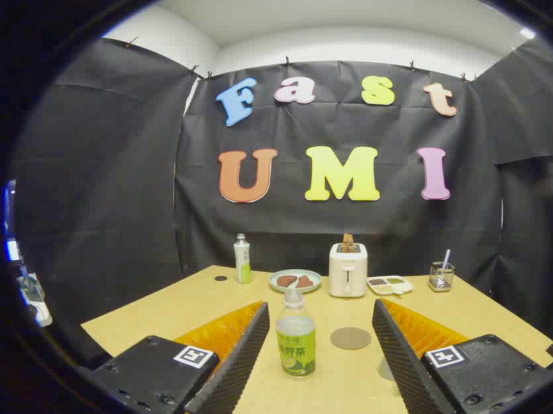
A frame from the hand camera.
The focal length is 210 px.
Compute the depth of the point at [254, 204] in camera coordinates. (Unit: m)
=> roughly 1.033 metres
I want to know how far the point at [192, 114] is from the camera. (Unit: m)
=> roughly 1.146 metres
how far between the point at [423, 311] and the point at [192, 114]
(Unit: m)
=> roughly 1.555 metres
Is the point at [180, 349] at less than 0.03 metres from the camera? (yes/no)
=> no
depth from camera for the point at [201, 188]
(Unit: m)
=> roughly 1.093 metres
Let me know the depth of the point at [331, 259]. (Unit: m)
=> roughly 0.624 metres
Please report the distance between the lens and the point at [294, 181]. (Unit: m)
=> roughly 1.001 metres
